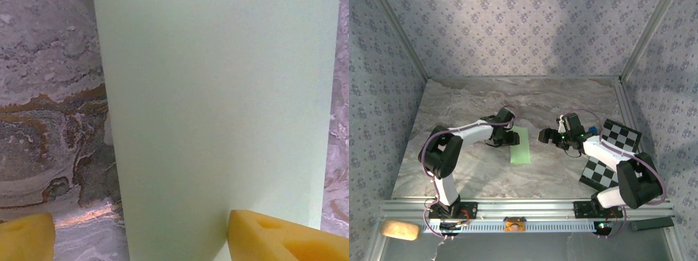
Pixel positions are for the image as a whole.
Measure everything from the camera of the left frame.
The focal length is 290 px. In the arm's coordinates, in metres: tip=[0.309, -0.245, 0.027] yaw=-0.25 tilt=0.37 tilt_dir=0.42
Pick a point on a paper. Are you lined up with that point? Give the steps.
Paper: at (220, 89)
Spot straight below the gripper: (131, 212)
Error right in the picture: about 0.030 m
Error up in the picture: about 0.043 m
Picture right, in the arm's axes = (cos(yaw), sin(yaw)) = (cos(-0.25), sin(-0.25)) = (0.969, -0.247)
Picture up, in the arm's axes = (-sin(yaw), cos(yaw)) = (0.247, 0.969)
Move = error right * picture right + error up * picture up = 0.030 * (0.969, -0.247) + 0.043 * (0.247, 0.969) = (0.040, 0.034) m
Target = tip + move = (0.309, -0.245) + (0.040, 0.034) = (0.349, -0.211) m
Distance to move = sqrt(0.040^2 + 0.034^2) = 0.052 m
Lined up (within 0.02 m)? 0.052 >= 0.02, so no
